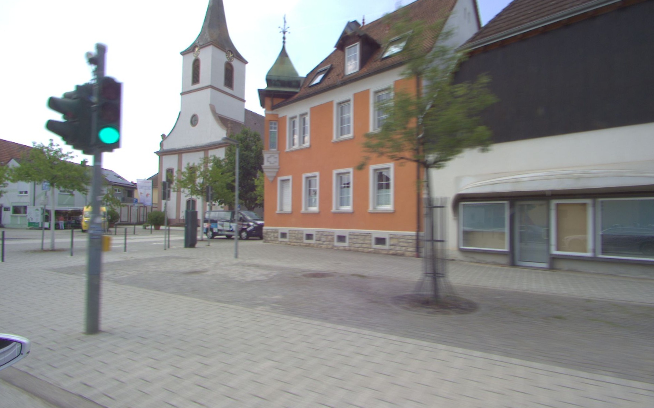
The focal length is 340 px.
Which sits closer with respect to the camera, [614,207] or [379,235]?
[614,207]

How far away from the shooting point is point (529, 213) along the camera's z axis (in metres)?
10.9

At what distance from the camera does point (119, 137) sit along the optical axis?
419 cm

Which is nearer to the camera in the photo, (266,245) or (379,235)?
(379,235)

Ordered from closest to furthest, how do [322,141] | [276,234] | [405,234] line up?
[405,234] → [322,141] → [276,234]

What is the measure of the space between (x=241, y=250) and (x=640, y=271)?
13.5m

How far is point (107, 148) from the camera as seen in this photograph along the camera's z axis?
4.16m

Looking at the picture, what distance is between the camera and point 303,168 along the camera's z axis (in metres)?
17.9

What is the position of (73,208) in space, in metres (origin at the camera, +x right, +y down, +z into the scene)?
(-30.23, 0.48, 40.16)

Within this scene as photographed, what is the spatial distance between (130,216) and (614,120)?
59050 millimetres

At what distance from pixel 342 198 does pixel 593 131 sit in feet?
32.1

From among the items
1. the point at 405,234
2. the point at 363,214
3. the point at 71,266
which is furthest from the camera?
the point at 363,214

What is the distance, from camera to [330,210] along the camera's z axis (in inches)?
650

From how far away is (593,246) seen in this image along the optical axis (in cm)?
934

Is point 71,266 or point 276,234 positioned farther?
point 276,234

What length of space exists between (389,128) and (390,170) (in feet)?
28.9

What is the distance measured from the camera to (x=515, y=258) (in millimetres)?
10966

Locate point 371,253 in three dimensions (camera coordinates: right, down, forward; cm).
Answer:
(193, 209, 1453)

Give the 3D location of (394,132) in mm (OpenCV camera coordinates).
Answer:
(1067, -1079, 5277)

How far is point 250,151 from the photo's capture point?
138 ft

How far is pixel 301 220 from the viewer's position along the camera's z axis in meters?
17.9

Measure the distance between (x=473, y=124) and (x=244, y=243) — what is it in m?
16.3

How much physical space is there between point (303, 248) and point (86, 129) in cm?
1257
